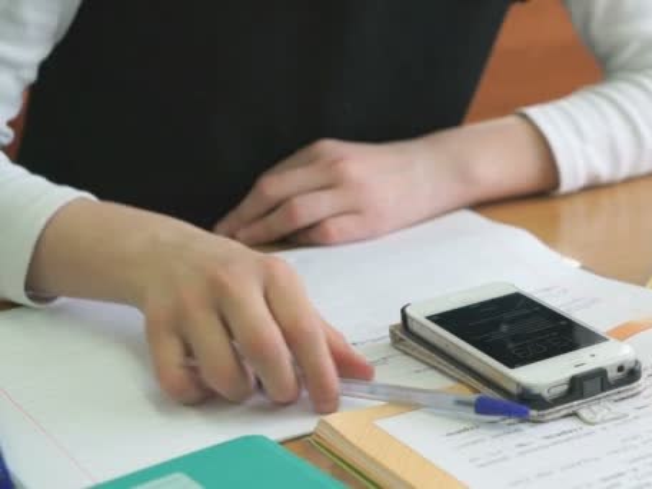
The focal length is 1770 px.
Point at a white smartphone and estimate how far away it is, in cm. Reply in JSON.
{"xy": [518, 341], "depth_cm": 87.5}
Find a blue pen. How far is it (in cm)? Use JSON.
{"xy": [416, 396], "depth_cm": 84.4}
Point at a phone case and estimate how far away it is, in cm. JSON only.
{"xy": [535, 402], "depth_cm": 83.1}
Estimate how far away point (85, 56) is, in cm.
121.8
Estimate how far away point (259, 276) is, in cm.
87.8
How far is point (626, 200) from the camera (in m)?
1.173
